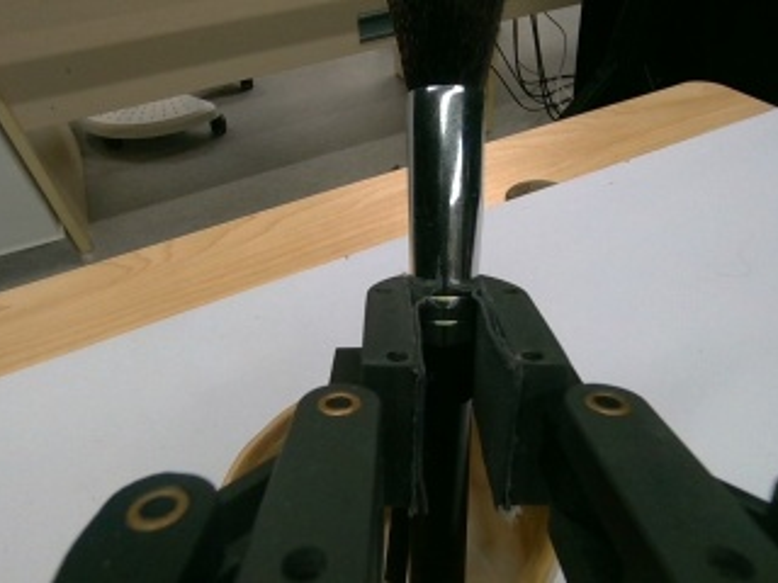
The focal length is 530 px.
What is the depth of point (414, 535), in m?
0.095
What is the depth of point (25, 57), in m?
1.035
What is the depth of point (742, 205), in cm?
30.6
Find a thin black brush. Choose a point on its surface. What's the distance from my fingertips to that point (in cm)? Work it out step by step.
Where the fingertips would meet: at (435, 325), depth ≈ 11.4 cm
Thin black brush: at (443, 27), depth ≈ 8.5 cm
Ahead = object depth - fingertip depth = 8.5 - 11.4 = -2.9 cm
Right of the fingertips ≈ -0.1 cm
Down from the fingertips ≈ -5.0 cm
Distance = sqrt(ahead^2 + right^2 + down^2) = sqrt((-2.9)^2 + (-0.1)^2 + (-5.0)^2) = 5.8 cm
